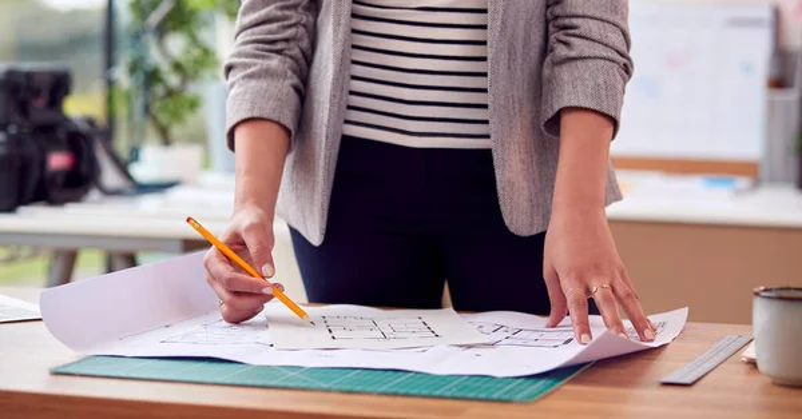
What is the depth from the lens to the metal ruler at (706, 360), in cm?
179.4
